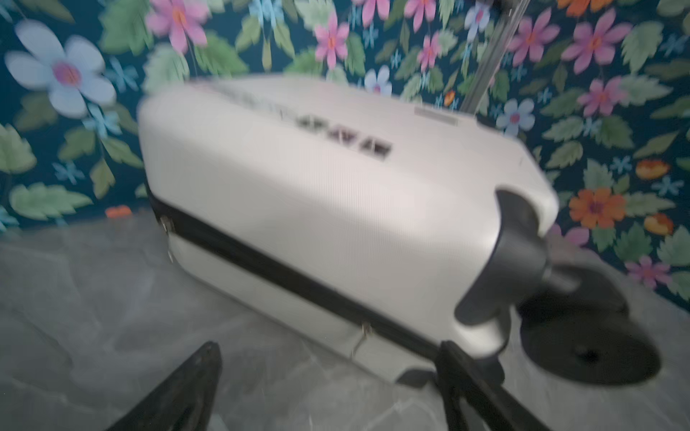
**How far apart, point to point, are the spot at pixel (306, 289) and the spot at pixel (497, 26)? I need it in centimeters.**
~76.0 centimeters

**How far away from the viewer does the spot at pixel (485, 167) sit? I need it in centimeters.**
~18.9 centimeters

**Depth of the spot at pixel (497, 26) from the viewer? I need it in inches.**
~23.2 inches

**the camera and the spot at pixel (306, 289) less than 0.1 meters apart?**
no

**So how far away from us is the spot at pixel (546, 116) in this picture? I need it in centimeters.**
~57.2 centimeters

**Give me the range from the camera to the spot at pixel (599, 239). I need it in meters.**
~0.530 meters

